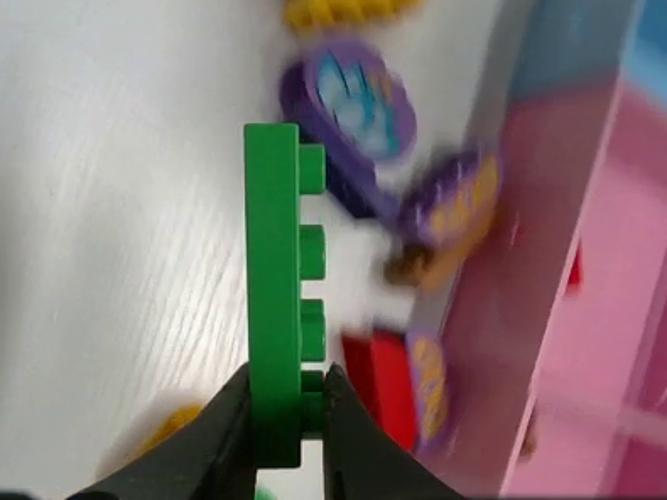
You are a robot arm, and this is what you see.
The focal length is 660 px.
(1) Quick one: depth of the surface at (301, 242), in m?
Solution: 0.121 m.
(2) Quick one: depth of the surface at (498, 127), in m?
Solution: 0.373 m.
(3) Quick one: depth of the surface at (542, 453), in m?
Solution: 0.391 m.
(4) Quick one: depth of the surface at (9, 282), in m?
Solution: 0.262 m.
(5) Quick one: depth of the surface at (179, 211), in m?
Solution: 0.293 m.
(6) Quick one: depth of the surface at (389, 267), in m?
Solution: 0.339 m.
